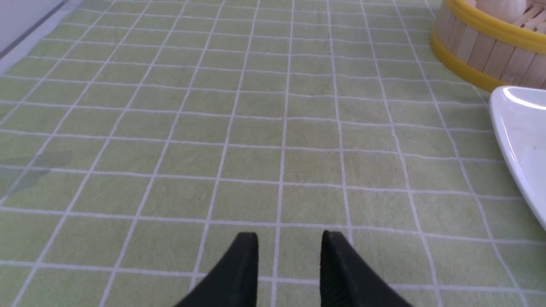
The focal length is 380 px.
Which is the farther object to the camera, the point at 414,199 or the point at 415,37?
the point at 415,37

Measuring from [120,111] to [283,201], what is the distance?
7.04 inches

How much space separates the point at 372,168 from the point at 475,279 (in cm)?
10.6

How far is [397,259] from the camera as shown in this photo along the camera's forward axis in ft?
0.802

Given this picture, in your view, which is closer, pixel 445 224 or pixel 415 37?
pixel 445 224

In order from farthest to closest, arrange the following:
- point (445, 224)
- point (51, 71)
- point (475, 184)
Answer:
point (51, 71)
point (475, 184)
point (445, 224)

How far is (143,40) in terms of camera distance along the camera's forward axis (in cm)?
45.2

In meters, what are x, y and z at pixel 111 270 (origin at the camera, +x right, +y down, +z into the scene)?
(-0.099, 0.068, 0.234)

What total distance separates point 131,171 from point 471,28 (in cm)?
34.8

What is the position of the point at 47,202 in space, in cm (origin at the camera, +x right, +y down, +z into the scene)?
(-15.9, 3.1, 27.1)

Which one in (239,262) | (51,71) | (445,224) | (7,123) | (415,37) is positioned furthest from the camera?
(415,37)

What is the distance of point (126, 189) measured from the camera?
282 mm

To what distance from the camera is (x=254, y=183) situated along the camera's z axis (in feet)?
0.951

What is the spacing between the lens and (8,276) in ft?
0.750

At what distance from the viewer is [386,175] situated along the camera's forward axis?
11.81 inches

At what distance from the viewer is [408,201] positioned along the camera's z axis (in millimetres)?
281

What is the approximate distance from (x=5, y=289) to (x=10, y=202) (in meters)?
0.072

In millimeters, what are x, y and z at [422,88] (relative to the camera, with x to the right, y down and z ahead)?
(150, -71, 395)

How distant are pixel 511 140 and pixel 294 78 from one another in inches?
8.13

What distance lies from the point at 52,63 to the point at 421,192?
1.265ft

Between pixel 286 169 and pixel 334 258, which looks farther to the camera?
pixel 286 169

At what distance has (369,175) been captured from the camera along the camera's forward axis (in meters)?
0.299

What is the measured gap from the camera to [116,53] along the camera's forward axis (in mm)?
430
